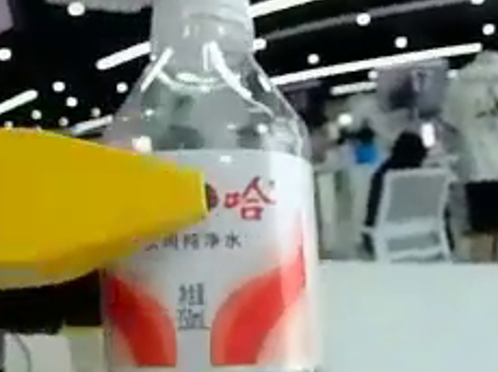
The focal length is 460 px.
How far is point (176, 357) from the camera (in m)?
0.085
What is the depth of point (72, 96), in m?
5.225
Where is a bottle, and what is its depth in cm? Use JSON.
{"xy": [213, 338], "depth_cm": 8.5}
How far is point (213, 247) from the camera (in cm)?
8.9
